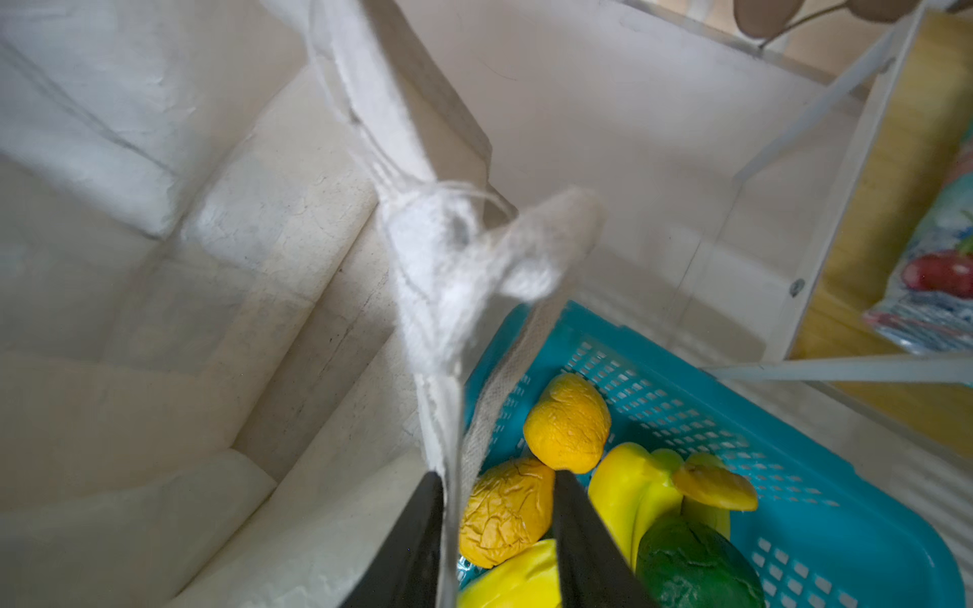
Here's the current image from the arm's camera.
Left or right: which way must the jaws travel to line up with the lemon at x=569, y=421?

right

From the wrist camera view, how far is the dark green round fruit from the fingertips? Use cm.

17.3 centimetres

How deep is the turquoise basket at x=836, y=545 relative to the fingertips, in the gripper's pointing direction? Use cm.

5.7 centimetres

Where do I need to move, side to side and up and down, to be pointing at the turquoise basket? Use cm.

right 20.7 centimetres, down 13.4 centimetres

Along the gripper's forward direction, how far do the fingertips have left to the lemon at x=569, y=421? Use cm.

11.6 centimetres

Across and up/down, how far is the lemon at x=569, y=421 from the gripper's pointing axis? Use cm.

right 5.3 centimetres, down 9.5 centimetres

